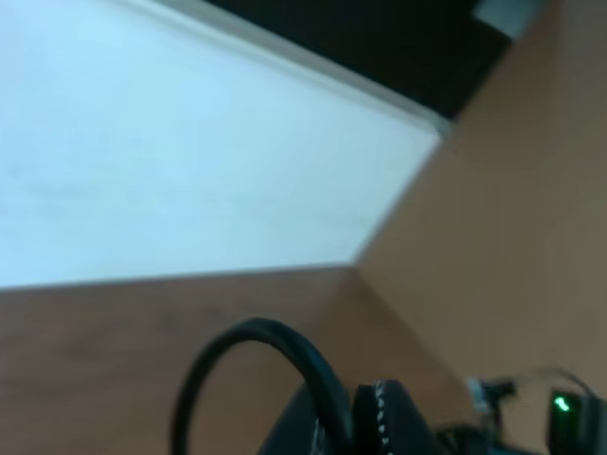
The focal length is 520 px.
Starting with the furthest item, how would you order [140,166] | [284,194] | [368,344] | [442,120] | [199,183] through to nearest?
[442,120]
[368,344]
[284,194]
[199,183]
[140,166]

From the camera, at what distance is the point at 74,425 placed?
529 millimetres

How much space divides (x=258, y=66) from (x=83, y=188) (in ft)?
0.834

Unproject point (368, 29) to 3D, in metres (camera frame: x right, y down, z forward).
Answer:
(0.102, -0.308, 0.790)

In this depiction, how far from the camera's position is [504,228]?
3.172 feet

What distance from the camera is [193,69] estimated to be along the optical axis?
0.585 meters

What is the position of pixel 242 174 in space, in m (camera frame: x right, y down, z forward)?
(-0.087, -0.079, 0.765)

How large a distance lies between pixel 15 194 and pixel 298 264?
595 millimetres

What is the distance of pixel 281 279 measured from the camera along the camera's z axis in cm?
98.7

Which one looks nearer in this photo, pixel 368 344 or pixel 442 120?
pixel 368 344

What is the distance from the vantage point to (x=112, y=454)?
20.67 inches

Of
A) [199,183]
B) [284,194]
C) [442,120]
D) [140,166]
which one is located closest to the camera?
[140,166]

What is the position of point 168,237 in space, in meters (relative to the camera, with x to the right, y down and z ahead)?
(-0.190, 0.014, 0.747)

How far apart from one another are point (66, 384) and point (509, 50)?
3.007ft

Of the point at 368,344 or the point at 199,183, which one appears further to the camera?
the point at 368,344

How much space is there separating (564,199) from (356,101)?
42.1cm

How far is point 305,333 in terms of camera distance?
0.884 m

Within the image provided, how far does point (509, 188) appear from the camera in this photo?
96.1 cm

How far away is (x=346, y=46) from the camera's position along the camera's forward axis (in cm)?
78.3

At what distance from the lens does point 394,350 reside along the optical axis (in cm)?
99.6

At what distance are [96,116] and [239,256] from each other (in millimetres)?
404

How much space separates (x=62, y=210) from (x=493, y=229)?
2.439ft

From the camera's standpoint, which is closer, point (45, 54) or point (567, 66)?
point (45, 54)
